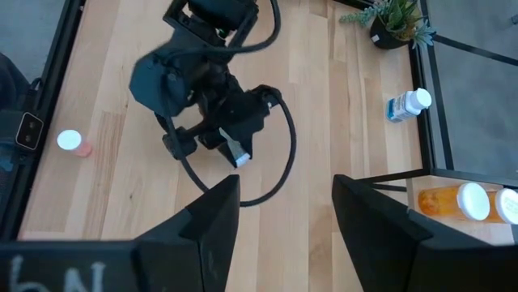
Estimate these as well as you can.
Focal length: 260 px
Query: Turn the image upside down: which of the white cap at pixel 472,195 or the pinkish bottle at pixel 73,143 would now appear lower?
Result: The pinkish bottle.
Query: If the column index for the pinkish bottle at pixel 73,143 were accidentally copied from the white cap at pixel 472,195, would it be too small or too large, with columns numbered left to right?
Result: Too large.
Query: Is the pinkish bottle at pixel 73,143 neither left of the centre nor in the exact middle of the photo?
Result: No.
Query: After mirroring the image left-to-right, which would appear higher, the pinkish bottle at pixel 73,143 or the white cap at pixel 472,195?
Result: The pinkish bottle.
